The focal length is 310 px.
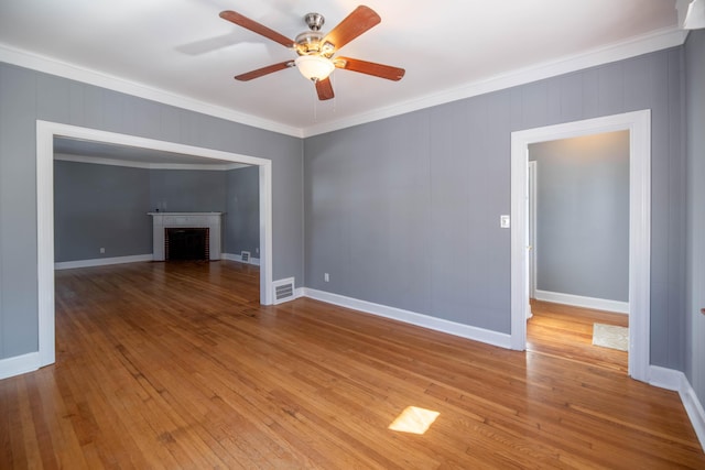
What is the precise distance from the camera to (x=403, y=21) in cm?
218

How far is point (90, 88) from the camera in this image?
2.92 meters

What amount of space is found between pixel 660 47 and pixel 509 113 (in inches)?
41.9

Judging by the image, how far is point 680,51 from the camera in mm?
2270

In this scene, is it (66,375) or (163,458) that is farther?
(66,375)

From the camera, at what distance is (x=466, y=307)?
11.0 ft

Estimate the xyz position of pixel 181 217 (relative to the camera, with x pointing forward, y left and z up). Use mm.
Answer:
(8609, 4700, 484)

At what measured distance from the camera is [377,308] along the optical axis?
415 cm

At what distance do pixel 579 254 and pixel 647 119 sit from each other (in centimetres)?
251

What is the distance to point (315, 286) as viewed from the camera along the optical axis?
4.89m

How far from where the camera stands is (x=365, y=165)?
4207 millimetres

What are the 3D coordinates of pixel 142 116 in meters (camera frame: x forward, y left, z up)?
(3.25, 2.17, 1.23)

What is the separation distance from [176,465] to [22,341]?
2.07 meters

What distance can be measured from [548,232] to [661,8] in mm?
3092

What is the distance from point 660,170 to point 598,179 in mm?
2121

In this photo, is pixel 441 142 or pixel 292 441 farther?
pixel 441 142

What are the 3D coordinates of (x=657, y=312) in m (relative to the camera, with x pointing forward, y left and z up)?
(2.39, -2.32, -0.59)

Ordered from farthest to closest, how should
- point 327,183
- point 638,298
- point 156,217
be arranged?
point 156,217
point 327,183
point 638,298

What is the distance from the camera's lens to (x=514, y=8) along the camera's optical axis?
2.05m

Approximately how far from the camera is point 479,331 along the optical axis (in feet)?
10.7

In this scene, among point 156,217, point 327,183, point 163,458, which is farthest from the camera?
point 156,217

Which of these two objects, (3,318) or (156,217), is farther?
(156,217)

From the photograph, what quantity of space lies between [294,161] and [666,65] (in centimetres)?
410
